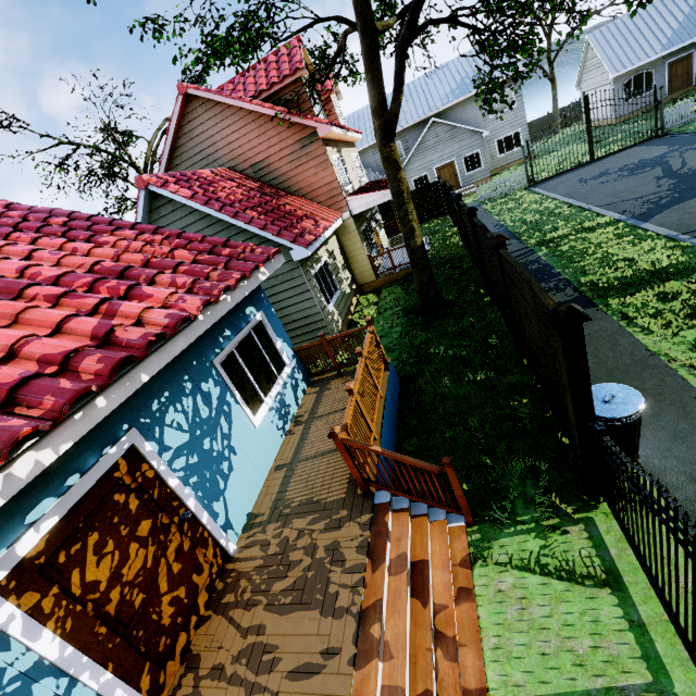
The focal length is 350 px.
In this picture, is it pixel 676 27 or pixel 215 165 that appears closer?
pixel 215 165

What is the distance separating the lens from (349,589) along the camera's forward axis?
3676 millimetres

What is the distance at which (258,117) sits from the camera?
12.9m

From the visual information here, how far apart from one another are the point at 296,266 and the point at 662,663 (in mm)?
9731

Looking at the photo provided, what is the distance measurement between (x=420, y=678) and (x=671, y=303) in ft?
25.9

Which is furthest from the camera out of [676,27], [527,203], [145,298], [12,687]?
[676,27]

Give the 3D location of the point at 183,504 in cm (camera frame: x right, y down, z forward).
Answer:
(-202, 191, 427)

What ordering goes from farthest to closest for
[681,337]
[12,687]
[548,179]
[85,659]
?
[548,179] > [681,337] > [85,659] > [12,687]

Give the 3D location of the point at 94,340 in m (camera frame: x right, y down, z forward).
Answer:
(-2.63, -0.07, 3.61)

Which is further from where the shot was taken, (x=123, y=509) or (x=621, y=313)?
(x=621, y=313)

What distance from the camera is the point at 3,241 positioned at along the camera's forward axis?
5301 mm

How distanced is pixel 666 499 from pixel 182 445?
482 centimetres

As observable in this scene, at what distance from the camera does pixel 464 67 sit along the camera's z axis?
28.6m

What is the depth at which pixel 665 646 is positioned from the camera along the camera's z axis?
3.04m

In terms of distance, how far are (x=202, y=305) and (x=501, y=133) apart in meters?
32.3

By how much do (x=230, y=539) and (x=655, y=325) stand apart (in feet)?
26.7

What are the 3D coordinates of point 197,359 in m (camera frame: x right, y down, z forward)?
(-2.21, 0.17, 5.12)

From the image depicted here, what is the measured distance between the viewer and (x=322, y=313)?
35.4 ft

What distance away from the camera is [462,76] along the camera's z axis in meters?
28.1

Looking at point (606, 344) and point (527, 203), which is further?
point (527, 203)

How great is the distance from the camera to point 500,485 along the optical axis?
16.1 ft

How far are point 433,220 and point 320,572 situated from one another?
2247 cm

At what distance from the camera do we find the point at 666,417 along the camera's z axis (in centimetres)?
489
